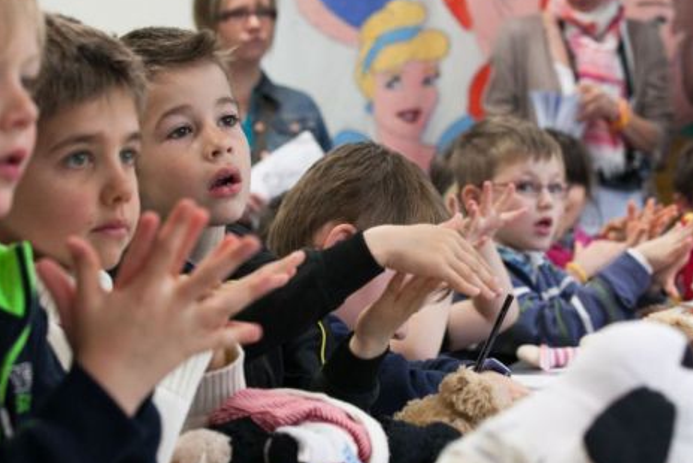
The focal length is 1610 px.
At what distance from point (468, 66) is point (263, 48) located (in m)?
1.35

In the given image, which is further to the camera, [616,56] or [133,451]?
[616,56]

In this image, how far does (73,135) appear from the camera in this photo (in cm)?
148

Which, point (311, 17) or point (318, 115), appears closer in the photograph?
point (318, 115)

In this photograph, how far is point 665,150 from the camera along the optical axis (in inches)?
208

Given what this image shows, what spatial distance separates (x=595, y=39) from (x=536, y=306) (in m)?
2.49

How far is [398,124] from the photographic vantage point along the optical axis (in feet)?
17.9

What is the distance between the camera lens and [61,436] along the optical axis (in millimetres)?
1014

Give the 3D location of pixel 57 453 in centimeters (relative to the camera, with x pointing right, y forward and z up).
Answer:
(-18, 101, -14)

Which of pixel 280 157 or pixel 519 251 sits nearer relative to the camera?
pixel 519 251

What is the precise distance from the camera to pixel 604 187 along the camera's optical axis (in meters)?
4.96

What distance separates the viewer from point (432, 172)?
11.3 feet

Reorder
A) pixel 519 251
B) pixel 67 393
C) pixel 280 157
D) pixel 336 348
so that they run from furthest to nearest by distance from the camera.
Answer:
pixel 280 157 > pixel 519 251 > pixel 336 348 > pixel 67 393

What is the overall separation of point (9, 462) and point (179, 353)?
128 millimetres

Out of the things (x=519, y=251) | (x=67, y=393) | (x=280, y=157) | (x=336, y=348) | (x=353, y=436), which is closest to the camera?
(x=67, y=393)

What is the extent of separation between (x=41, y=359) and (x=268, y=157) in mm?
2715

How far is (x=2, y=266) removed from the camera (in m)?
1.18

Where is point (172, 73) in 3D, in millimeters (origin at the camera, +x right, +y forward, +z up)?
(-199, 1848, 180)

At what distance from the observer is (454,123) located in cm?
546

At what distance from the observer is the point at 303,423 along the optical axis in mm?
1332

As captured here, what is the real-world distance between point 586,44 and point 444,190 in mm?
1838

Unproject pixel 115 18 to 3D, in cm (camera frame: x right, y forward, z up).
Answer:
(-76, 535, 70)

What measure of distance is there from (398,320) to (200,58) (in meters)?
0.42
